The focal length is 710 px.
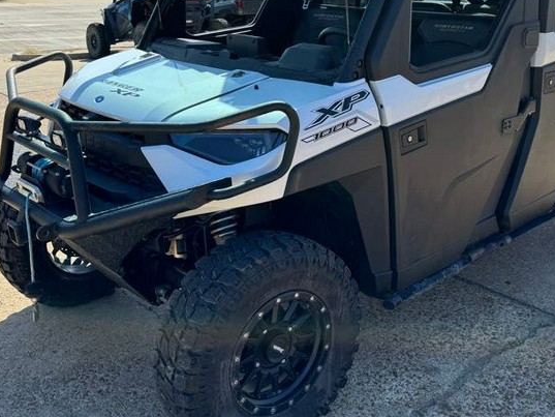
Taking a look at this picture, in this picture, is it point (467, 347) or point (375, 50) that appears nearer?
point (375, 50)

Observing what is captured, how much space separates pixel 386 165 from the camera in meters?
3.00

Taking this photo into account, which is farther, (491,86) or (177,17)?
(177,17)

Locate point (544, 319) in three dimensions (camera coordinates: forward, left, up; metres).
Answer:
(3.94, -1.52, -0.63)

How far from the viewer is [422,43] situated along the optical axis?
11.2ft

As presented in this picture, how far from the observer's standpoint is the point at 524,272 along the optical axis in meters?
4.53

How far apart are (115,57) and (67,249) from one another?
123 centimetres

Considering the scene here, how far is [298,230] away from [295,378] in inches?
27.5

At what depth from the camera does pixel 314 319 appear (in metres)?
2.98

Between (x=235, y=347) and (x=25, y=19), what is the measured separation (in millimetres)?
25666

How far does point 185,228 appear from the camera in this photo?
120 inches

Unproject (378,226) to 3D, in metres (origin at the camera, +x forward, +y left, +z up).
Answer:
(3.13, -0.45, -0.08)

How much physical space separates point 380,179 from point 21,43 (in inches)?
650

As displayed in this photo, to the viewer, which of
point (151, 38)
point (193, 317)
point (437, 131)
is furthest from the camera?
point (151, 38)

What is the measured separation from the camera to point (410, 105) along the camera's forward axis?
3.01m

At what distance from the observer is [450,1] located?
12.2ft

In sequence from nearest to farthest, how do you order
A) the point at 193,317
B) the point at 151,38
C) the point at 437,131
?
the point at 193,317 < the point at 437,131 < the point at 151,38

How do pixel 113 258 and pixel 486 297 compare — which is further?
pixel 486 297

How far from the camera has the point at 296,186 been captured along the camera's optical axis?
2.73 meters

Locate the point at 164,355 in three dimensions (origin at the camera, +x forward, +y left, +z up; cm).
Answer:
(270, 41, -54)

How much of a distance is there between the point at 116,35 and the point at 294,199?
12005 mm

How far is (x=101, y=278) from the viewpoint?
4.07 m

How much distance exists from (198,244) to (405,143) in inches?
40.4
